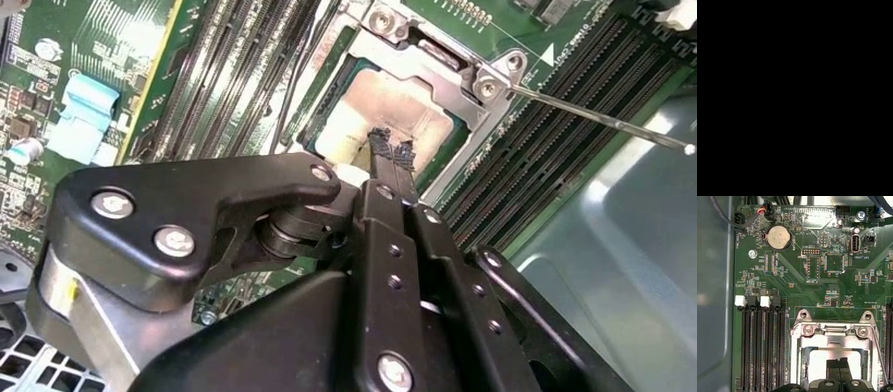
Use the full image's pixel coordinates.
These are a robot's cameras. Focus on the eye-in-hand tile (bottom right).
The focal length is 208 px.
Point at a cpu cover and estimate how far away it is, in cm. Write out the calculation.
Location: (835, 336)
Edges: (790, 348), (879, 350)
Apparent size = sqrt((879 - 790)**2 + (350 - 348)**2) = 89 px
Actual size ~ 7.6 cm
Distance from the camera = focal length * actual size / apparent size = 208 * 7.6 / 89 = 17.8 cm
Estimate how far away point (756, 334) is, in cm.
17.9
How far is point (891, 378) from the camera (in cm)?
17.7
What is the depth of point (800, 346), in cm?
17.5
